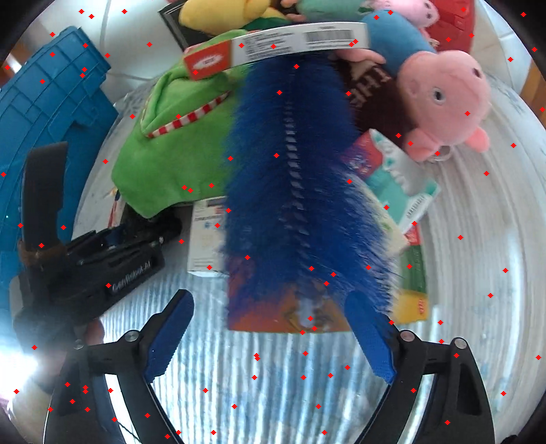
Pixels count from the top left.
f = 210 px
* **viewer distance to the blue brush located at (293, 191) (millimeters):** 88
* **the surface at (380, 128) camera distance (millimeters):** 142
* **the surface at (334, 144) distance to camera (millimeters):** 92
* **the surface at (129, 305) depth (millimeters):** 185
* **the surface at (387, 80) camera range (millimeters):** 120
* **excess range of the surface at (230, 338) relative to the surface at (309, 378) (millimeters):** 24
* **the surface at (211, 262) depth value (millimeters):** 146
